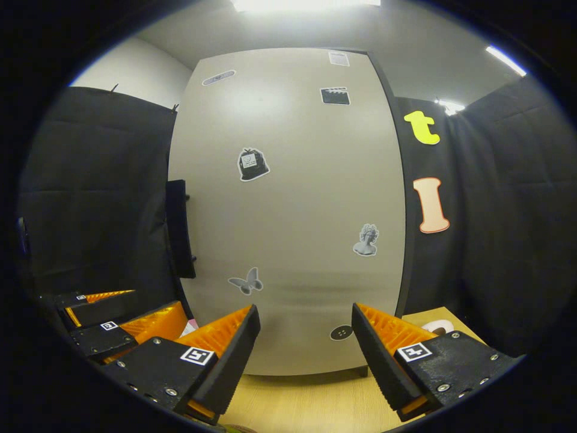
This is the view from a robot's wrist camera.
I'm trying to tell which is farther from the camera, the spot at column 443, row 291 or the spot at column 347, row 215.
spot at column 443, row 291
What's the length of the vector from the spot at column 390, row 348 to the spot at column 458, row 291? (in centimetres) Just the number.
96.5
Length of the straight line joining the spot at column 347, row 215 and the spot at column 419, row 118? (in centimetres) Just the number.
104.3
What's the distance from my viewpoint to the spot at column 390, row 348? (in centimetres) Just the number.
6.8
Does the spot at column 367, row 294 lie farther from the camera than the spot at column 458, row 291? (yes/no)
No.
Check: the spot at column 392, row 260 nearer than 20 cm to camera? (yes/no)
No.
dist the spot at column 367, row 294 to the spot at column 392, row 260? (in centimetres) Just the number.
7.0
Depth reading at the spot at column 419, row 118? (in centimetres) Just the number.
75.2
